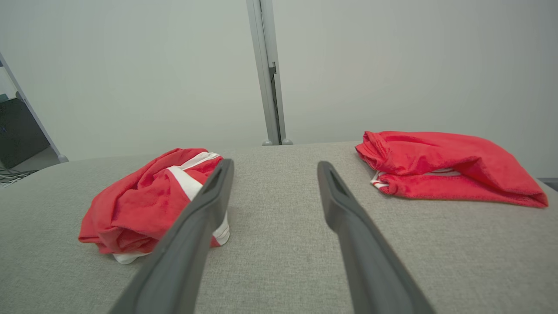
Question: Tell which is farther away: point 323,292 or point 462,201. Reply in plain English.
Answer: Of point 323,292 and point 462,201, the camera is farther from point 462,201.

Question: Say the depth of point 51,66. Report lengths in cm. Reply in plain English.
Answer: Point 51,66 is at a depth of 73.2 cm.

Question: In this picture, how far from the camera is point 355,31, in cm? Reply in plain English.
Answer: From the look of it, point 355,31 is 57.2 cm from the camera.

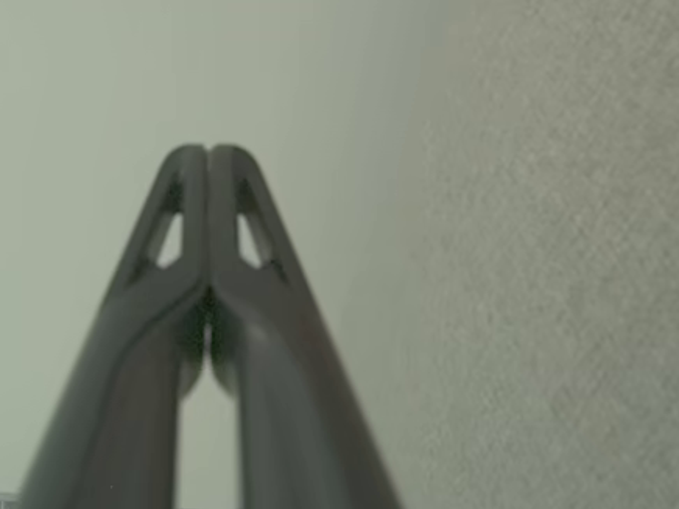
Question: Tell which is farther away: point 30,122 or point 466,294. Reply in plain English.
Answer: Of point 30,122 and point 466,294, the camera is farther from point 30,122.

Question: Say the depth of point 447,268. Report lengths in cm. Reply in plain English.
Answer: Point 447,268 is at a depth of 36.7 cm.

Question: In this picture, how far from the camera is point 396,411, in cm? Reply in plain English.
Answer: From the look of it, point 396,411 is 41.1 cm from the camera.

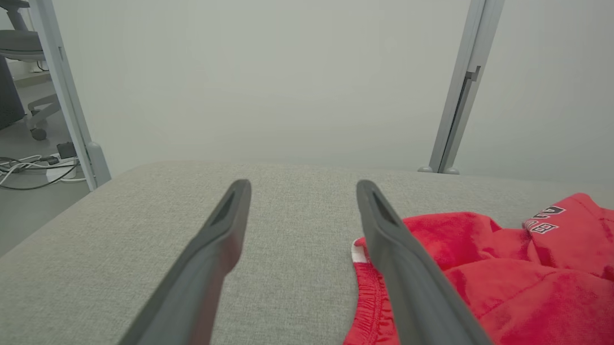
Question: Tell which is farther away: point 281,218 or point 122,52. Reply in plain English.
Answer: Of point 281,218 and point 122,52, the camera is farther from point 122,52.

Question: Say the depth of point 477,295. Report lengths in cm. Reply in plain English.
Answer: Point 477,295 is at a depth of 18.9 cm.

Question: In this picture, how far from the camera is point 496,210, in cm? Reply in plain English.
Answer: From the look of it, point 496,210 is 34.2 cm from the camera.

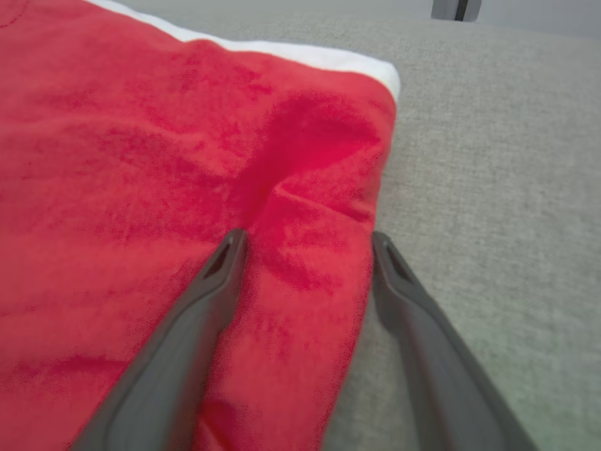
Question: Tell which is farther away: point 345,292 or point 469,17. Reply in plain English.
Answer: Of point 345,292 and point 469,17, the camera is farther from point 469,17.

Question: Say the depth of point 469,224. Report lengths in cm. Reply in plain English.
Answer: Point 469,224 is at a depth of 9.6 cm.

Question: In this picture, how far from the camera is point 588,215, in cm? Reply in plain English.
Answer: From the look of it, point 588,215 is 9.3 cm from the camera.

